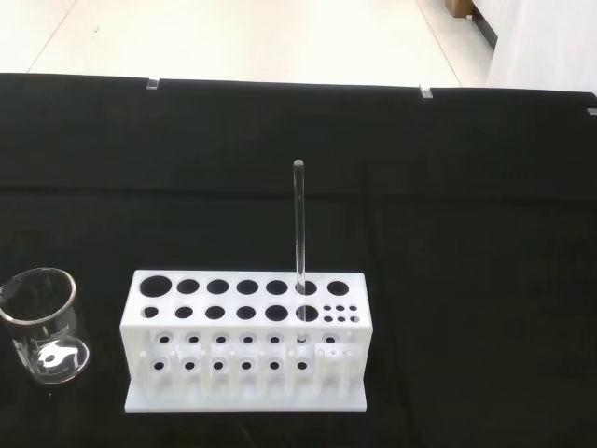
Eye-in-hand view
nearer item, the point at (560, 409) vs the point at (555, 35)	the point at (560, 409)
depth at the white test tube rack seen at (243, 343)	54 cm
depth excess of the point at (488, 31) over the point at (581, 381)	239 cm
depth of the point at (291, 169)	85 cm
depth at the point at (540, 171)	88 cm
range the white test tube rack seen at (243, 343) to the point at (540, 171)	57 cm
